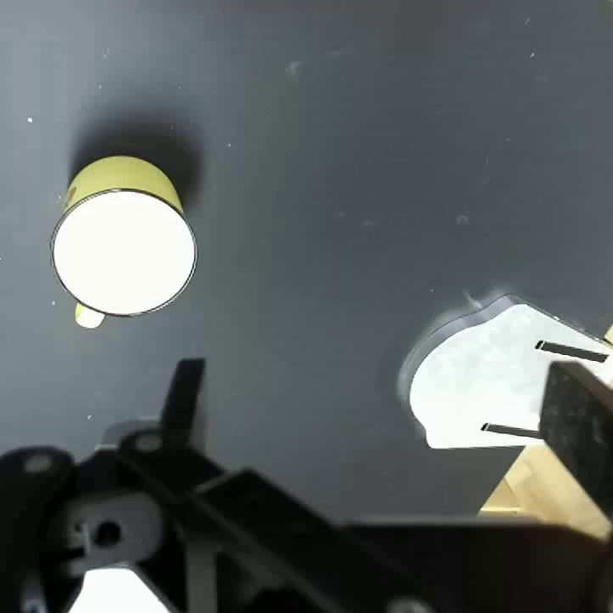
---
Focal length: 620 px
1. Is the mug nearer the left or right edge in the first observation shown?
left
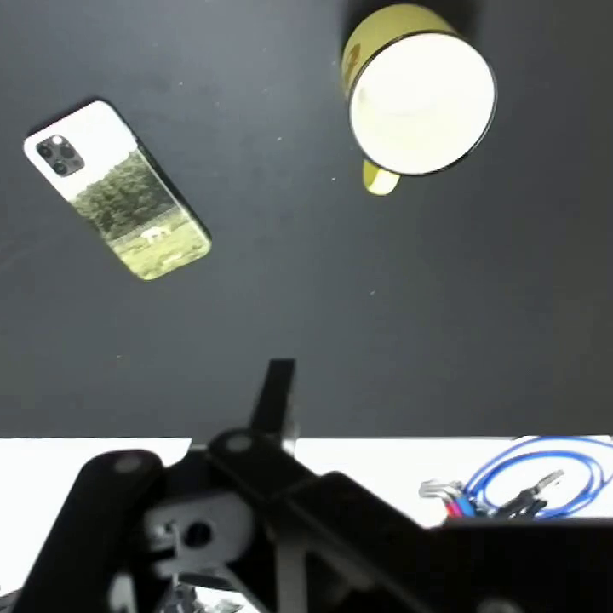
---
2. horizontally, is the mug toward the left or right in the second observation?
right
